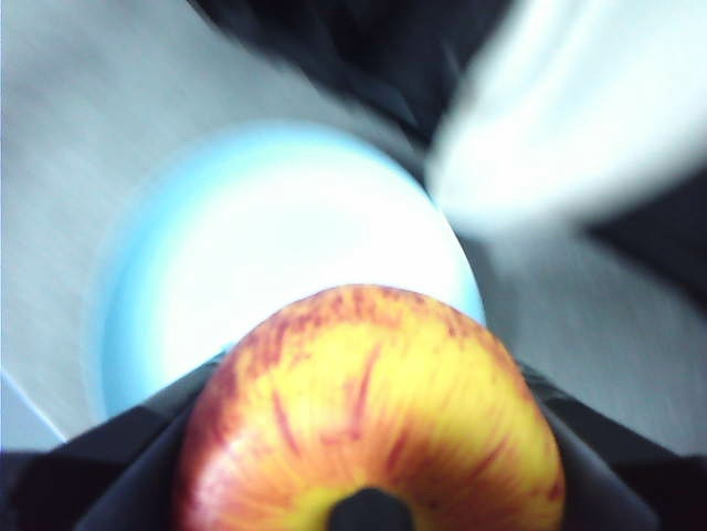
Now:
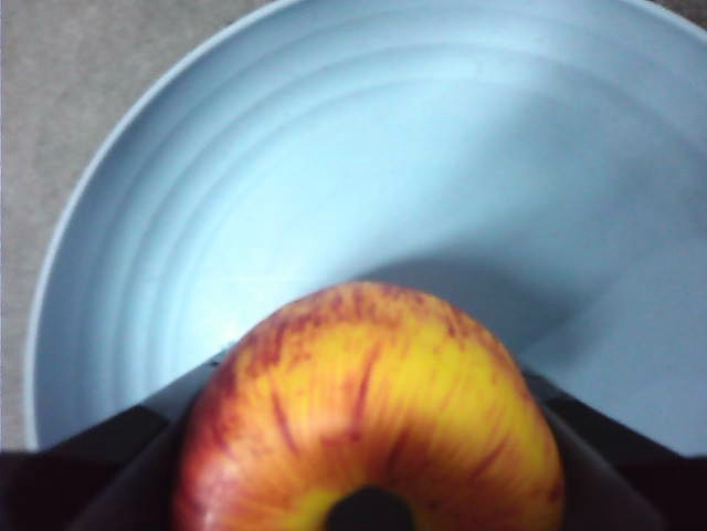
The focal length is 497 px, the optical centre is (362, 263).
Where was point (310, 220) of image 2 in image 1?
[217, 269]
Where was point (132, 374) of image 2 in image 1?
[137, 360]
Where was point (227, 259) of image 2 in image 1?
[180, 296]
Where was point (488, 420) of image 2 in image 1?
moved
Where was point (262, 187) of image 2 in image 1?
[192, 258]
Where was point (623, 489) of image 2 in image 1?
on the gripper
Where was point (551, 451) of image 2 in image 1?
on the gripper
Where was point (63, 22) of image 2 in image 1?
[99, 202]
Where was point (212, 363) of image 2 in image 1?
on the gripper
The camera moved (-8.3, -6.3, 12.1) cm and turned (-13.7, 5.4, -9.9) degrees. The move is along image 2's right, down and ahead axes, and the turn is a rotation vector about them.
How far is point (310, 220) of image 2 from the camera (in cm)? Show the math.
Same point in image 1: (217, 269)
Lens distortion: small
Corrected for the turn = (217, 269) rotated by (13.7, -5.4, 9.9) degrees = (171, 115)
Disparity in x = 171 - 310 = -139 px
Pixels from centre = 171 - 362 = -191 px
Depth = (focal length × move right - pixels from centre × move ahead) / disparity = (497 × (-8.3) - (-191) × 12.1) / (-139) = (-4125.1 - (-2311.1)) / (-139) = -1814 / (-139) = 13.1 cm
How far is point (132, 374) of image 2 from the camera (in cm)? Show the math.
Same point in image 1: (137, 360)
Lens distortion: small
Corrected for the turn = (137, 360) rotated by (13.7, -5.4, 9.9) degrees = (77, 196)
Disparity in y = 196 - 374 = -178 px
Pixels from centre = 196 - 263 = -67 px
Depth = (focal length × move down - pixels from centre × move ahead) / disparity = (497 × (-6.3) - (-67) × 12.1) / (-178) = (-3131.1 - (-810.7)) / (-178) = -2320.4 / (-178) = 13.0 cm
